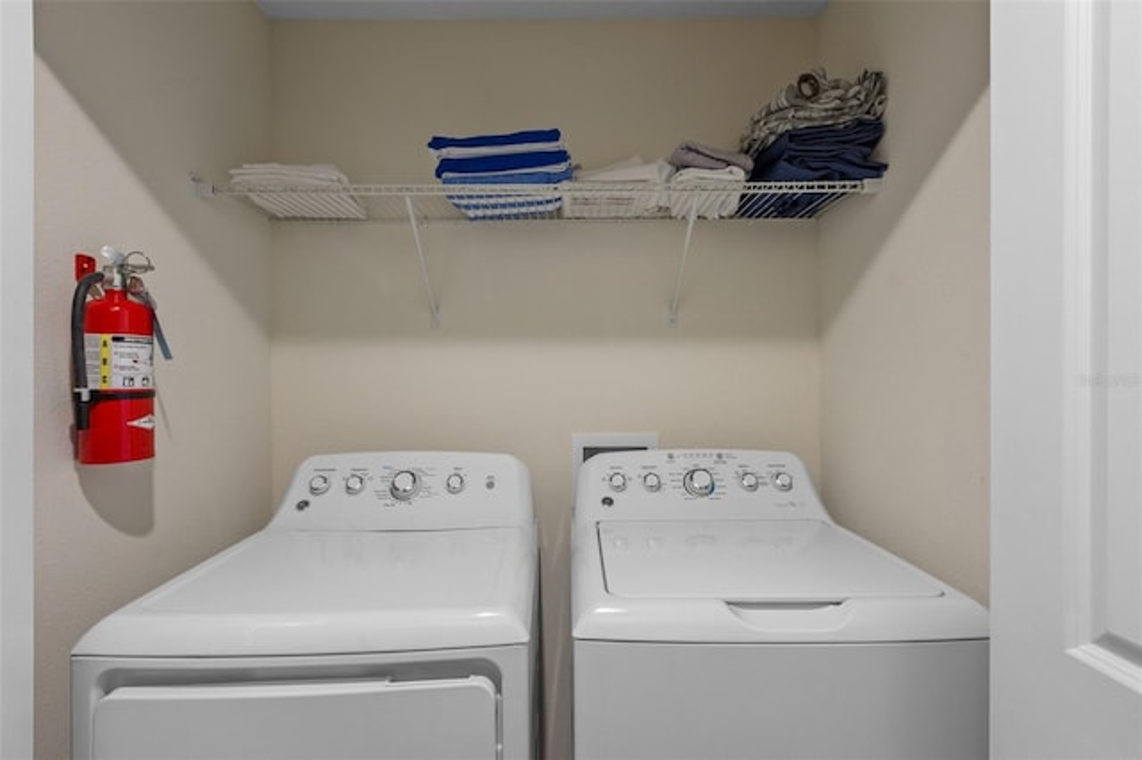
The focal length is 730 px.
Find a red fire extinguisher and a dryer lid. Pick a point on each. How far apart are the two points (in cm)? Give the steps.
Red fire extinguisher: at (113, 359), depth ≈ 116.2 cm
Dryer lid: at (338, 596), depth ≈ 113.2 cm
Offset in the image plane ≈ 52.0 cm
Depth offset = 116.2 - 113.2 = 3.0 cm
Total distance = sqrt(offset in the image plane^2 + depth offset^2) = sqrt(52.0^2 + 3.0^2) = 52.1 cm
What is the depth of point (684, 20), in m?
1.823
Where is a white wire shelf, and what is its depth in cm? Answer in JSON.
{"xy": [539, 198], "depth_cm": 158.4}
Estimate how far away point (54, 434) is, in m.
1.128
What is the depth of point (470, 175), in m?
1.501
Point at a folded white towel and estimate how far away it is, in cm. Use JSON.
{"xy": [620, 191], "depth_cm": 152.9}
